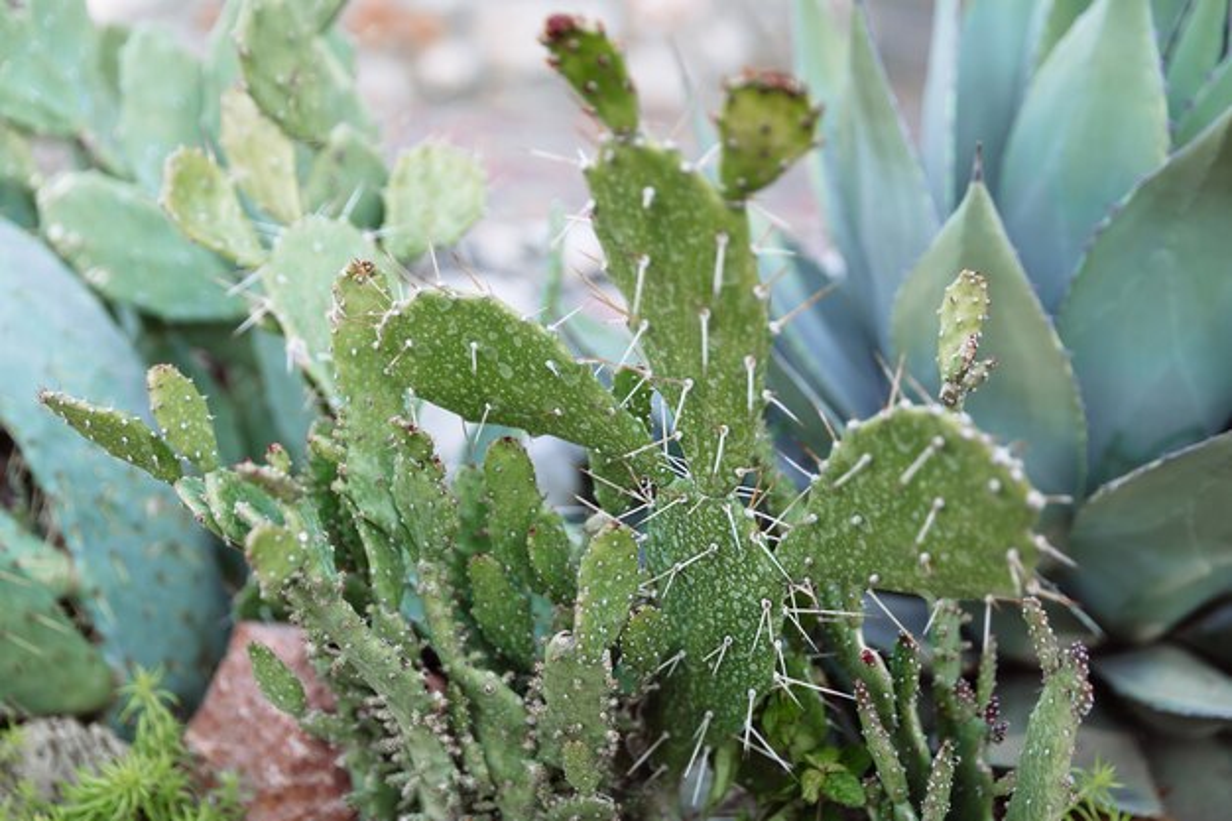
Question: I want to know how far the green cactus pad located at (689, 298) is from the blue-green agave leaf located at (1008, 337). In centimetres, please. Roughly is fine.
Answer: Somewhere around 30 centimetres.

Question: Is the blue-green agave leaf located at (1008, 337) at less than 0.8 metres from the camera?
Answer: no

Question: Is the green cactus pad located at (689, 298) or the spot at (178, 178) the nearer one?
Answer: It looks like the green cactus pad located at (689, 298) is nearer.

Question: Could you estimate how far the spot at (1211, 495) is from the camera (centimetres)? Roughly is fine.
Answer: 105 centimetres, roughly.

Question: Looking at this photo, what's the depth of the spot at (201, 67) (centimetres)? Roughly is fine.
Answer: 136 centimetres from the camera.

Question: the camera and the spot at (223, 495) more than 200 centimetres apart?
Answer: no

